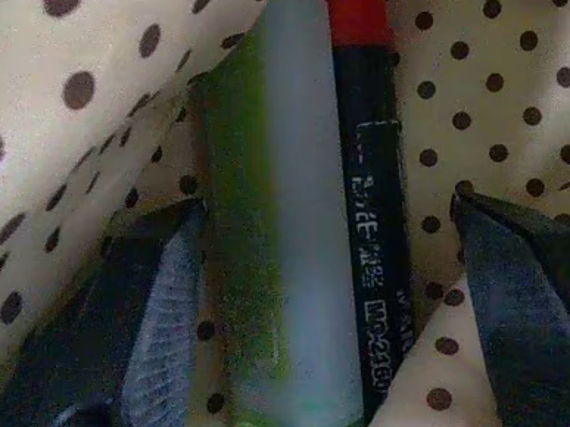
range to the point at 333,407 ... 10.3cm
distance the point at 333,407 to the markers at pixel 314,181 ... 3.9cm
the markers at pixel 314,181 depth (from camera) ... 10.4cm
nearest pick (the point at 449,22, the point at 535,249) ... the point at 535,249
